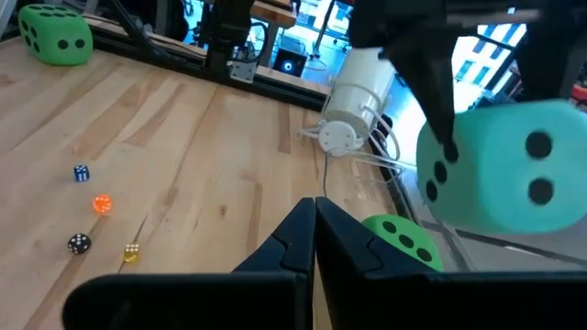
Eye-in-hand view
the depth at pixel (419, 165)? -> approx. 24.1 cm
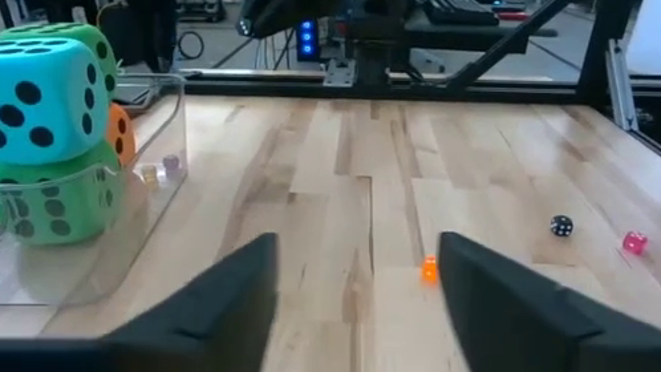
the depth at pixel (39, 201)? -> approx. 32.4 cm
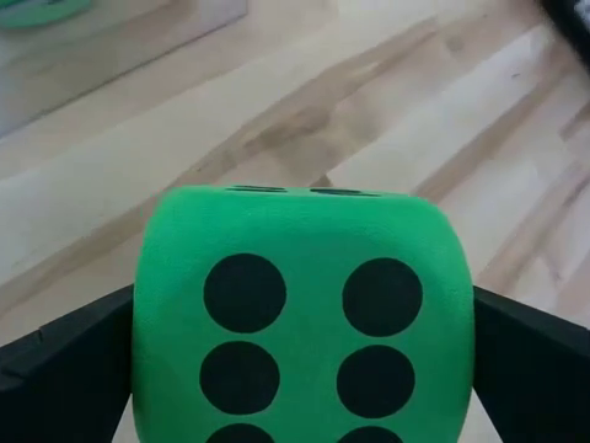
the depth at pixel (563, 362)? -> approx. 7.3 cm
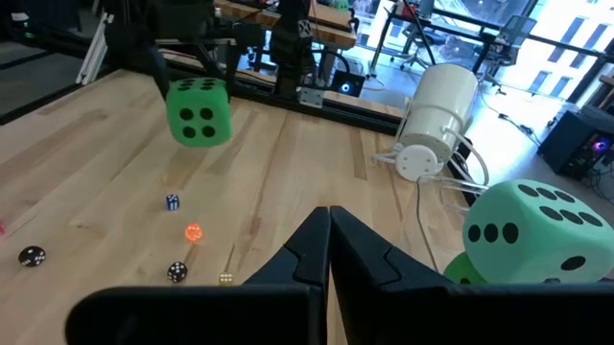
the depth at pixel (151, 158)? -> approx. 44.8 cm
